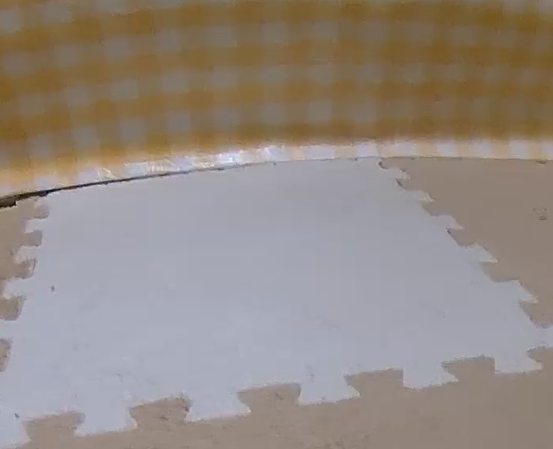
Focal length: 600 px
### please estimate depth for the spot at column 356, row 40
(in mm) Answer in JSON.
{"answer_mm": 470}

### Tell me how far it is between the spot at column 432, row 150 and the spot at column 139, row 280. (in mm) Answer in JSON.
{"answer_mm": 318}

### Kindly provide the distance between the spot at column 124, row 333 and the spot at column 92, row 346. (in mm) Answer in JSON.
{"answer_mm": 18}

### What distance separates the spot at column 139, row 280 from the camera, in mm? Answer in JSON.
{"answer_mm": 337}

